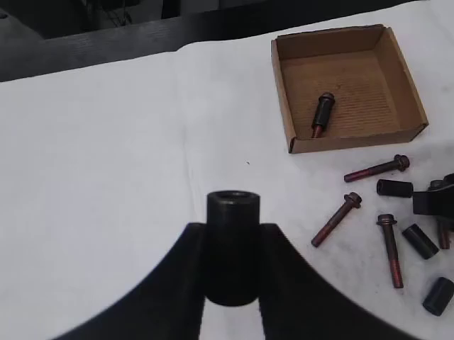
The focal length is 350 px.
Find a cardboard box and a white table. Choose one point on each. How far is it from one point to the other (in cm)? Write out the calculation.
Cardboard box: pixel (355, 142), depth ~ 41.1 cm
White table: pixel (106, 142), depth ~ 44.4 cm
Gap in the image plane ~ 30.2 cm
Depth gap = 44.4 - 41.1 = 3.3 cm
Distance = sqrt(gap in the image plane**2 + depth gap**2) = sqrt(30.2**2 + 3.3**2) = 30.4 cm
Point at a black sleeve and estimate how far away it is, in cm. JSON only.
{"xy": [233, 212], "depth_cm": 10.6}
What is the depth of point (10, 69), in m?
0.506
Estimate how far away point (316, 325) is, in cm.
6.2
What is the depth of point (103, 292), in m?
0.365
